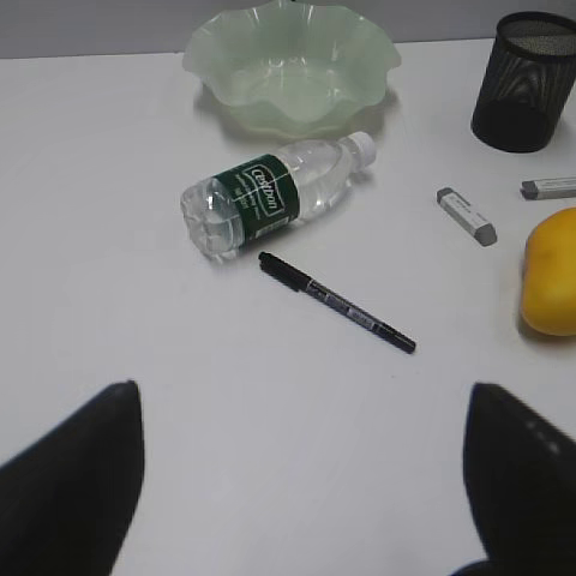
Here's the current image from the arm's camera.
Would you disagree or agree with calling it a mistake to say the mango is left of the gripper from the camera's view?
agree
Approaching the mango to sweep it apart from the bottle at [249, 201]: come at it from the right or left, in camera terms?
left
